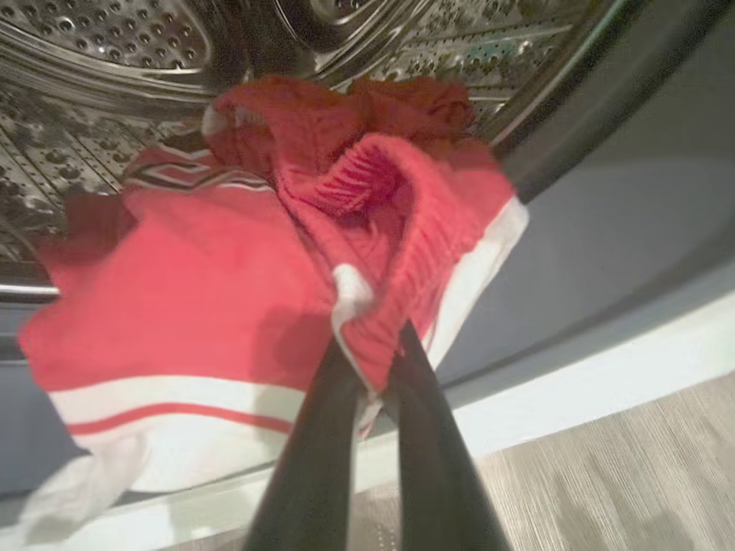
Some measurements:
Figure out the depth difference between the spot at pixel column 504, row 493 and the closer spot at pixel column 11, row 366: around 31.1 cm
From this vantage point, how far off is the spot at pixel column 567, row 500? around 46.5 cm
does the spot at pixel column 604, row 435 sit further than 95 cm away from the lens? no
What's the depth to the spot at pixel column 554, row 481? around 47.7 cm
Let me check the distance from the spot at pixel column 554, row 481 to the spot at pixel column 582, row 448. around 7.0 cm
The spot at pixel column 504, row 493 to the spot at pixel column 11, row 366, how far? around 51.5 cm
